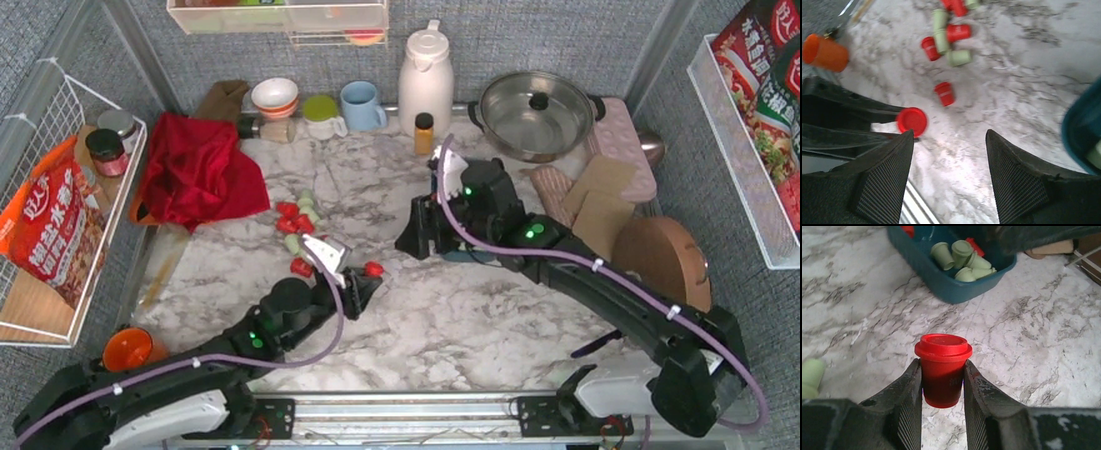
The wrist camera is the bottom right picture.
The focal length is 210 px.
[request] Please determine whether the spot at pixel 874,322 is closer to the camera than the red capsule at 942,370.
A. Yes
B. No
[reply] B. No
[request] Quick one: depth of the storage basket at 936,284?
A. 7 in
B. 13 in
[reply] B. 13 in
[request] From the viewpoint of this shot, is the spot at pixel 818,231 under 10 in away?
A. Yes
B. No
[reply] B. No
